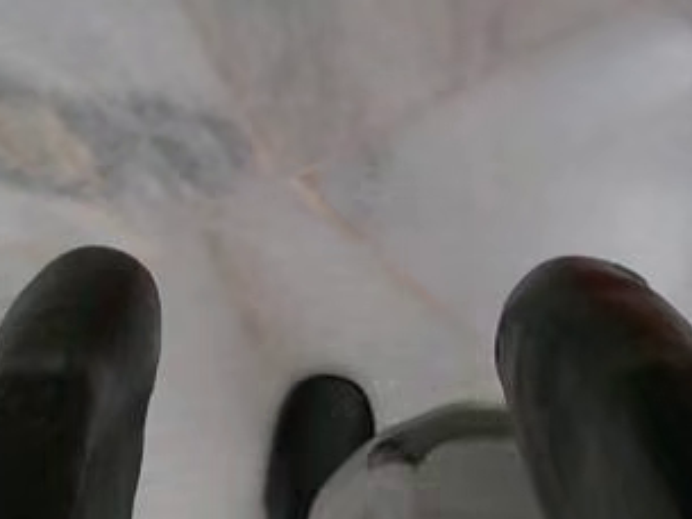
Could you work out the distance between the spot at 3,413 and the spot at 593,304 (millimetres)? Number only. 57
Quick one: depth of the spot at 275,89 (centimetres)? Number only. 66.0
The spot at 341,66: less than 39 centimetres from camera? Nope.
